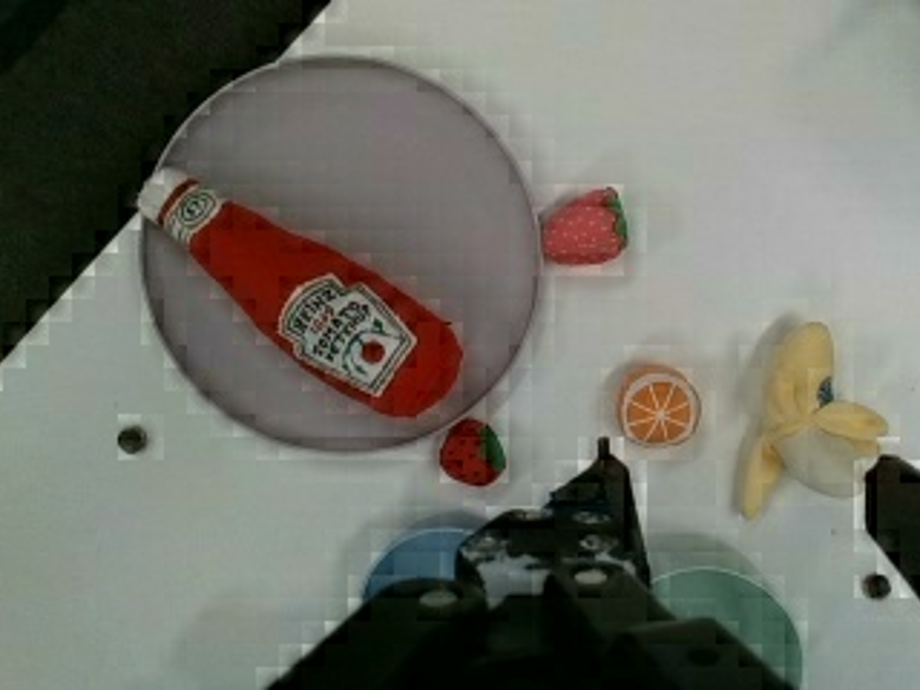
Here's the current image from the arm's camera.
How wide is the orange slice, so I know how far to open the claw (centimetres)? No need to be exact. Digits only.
5

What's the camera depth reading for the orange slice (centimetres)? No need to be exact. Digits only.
55

